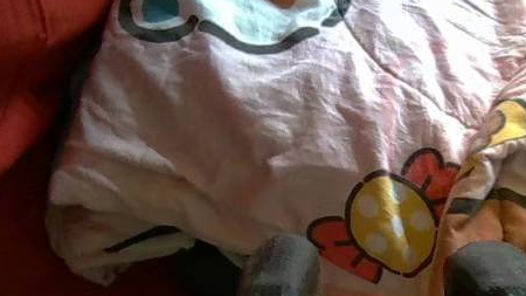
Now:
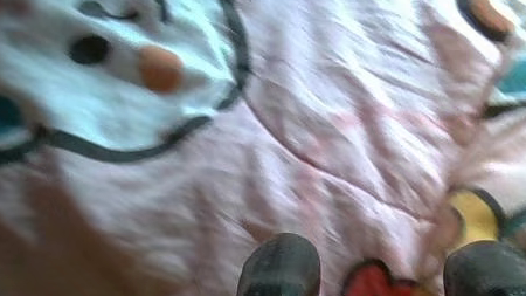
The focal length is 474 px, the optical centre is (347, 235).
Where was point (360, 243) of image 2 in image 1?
[422, 135]
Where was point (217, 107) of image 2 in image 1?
[323, 23]
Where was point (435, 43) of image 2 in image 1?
[495, 1]
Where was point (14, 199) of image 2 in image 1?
[167, 67]
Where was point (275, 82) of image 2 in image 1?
[368, 10]
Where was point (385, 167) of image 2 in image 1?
[446, 86]
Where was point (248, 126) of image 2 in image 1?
[346, 40]
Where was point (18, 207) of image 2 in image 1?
[169, 74]
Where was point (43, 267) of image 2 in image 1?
[183, 120]
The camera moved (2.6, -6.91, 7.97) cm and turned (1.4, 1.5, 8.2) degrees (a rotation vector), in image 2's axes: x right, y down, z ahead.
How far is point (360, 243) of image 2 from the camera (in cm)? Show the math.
Same point in image 1: (422, 135)
Lens distortion: small
Corrected for the turn = (422, 135) rotated by (-1.4, -1.5, -8.2) degrees = (395, 139)
Disparity in y = 139 - 243 = -104 px
Pixels from centre = 139 - 235 = -96 px
Depth = (focal length × move down - pixels from centre × move ahead) / disparity = (474 × (-6.91) - (-96) × 7.97) / (-104) = (-3275.34 - (-765.12)) / (-104) = -2510.22 / (-104) = 24.1 cm
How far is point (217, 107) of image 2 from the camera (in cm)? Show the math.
Same point in image 1: (323, 23)
Lens distortion: small
Corrected for the turn = (323, 23) rotated by (-1.4, -1.5, -8.2) degrees = (282, 43)
Disparity in x = 282 - 217 = 65 px
Pixels from centre = 282 - 347 = -65 px
Depth = (focal length × move right - pixels from centre × move ahead) / disparity = (474 × 2.6 - (-65) × 7.97) / 65 = (1232.4 - (-518.05)) / 65 = 1750.45 / 65 = 26.9 cm
